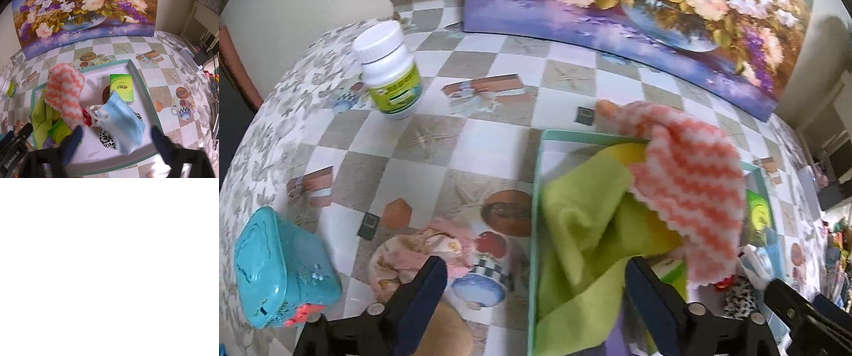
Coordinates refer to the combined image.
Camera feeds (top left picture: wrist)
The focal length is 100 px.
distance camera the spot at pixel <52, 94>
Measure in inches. 7.2
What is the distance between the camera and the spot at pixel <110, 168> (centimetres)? 14.3
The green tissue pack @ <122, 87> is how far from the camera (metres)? 0.187
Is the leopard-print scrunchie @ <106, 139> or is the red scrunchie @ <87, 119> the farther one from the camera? red scrunchie
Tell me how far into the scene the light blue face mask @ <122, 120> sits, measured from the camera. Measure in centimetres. 14.0
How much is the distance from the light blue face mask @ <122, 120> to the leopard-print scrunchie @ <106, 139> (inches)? 1.6
